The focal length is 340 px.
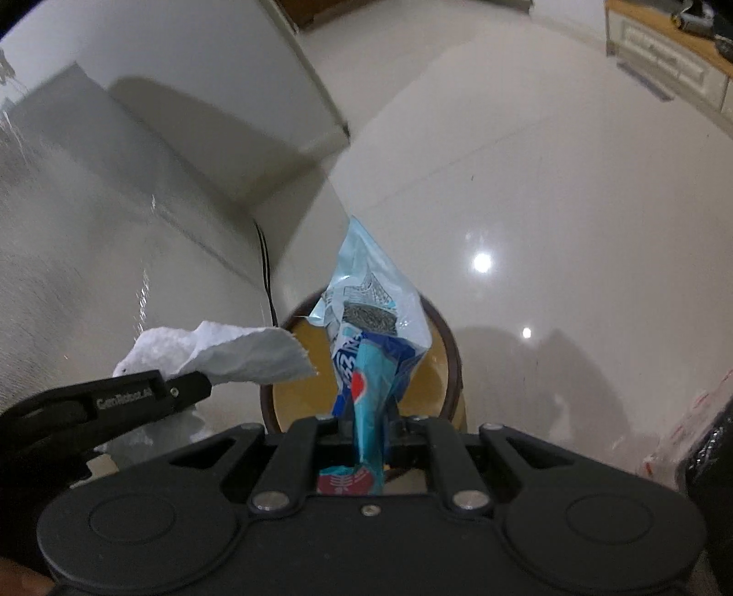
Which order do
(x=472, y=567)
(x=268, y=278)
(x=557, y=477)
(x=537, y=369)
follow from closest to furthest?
(x=472, y=567), (x=557, y=477), (x=537, y=369), (x=268, y=278)

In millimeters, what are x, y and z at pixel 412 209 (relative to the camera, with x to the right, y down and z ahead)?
(92, -259, 780)

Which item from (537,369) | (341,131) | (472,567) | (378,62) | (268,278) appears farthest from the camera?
(378,62)

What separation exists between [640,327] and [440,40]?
1.39 metres

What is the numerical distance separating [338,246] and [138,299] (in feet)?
1.67

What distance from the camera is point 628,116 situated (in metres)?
0.64

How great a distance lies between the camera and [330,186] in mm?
915

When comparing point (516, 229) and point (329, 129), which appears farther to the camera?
point (329, 129)

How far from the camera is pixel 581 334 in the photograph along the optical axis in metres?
0.54

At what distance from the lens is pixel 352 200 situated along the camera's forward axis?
861 mm

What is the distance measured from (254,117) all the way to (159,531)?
0.99 metres

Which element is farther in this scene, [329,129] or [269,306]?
[329,129]

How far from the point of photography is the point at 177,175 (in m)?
0.63

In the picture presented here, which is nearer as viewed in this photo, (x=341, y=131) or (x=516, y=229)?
(x=516, y=229)

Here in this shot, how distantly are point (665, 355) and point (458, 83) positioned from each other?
101.2cm

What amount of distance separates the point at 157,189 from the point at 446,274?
612mm

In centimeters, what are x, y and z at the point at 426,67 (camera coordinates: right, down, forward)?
(20.1, -95.5, 103.0)

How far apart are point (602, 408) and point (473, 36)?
57.70 inches

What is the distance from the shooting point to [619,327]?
19.99 inches

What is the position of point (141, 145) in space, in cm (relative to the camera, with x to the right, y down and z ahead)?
(-49.5, -36.8, 53.1)

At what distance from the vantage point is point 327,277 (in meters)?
0.79

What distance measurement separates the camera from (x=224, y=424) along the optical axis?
45.4 centimetres

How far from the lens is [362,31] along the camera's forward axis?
144.1 cm
